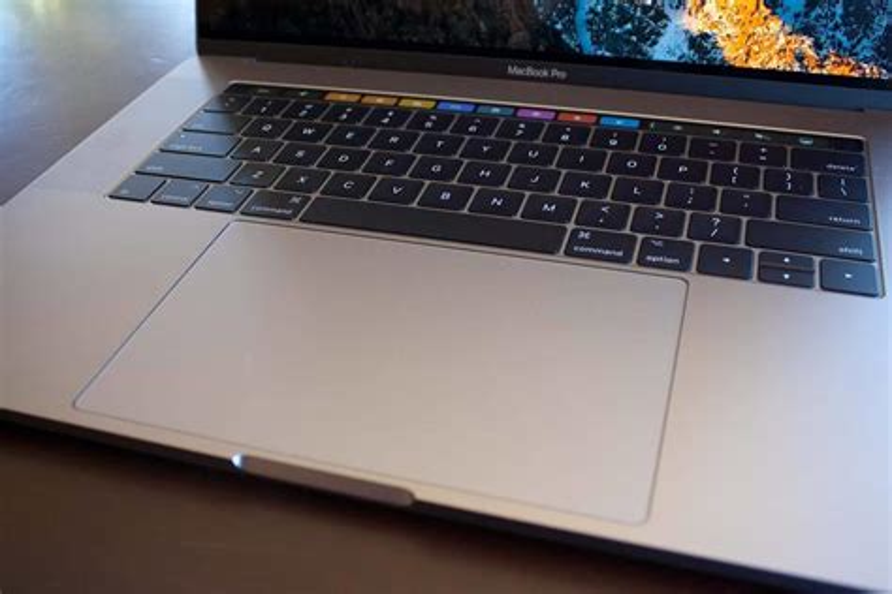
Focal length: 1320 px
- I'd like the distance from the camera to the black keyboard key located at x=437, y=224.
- 17.6in.
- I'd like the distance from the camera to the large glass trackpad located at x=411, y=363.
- 15.4in.
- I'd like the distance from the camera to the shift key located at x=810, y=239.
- 17.0in.
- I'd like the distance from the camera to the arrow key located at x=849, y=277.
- 16.3in.
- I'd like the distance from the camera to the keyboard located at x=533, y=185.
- 18.3in.
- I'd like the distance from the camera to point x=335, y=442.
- 14.6in.
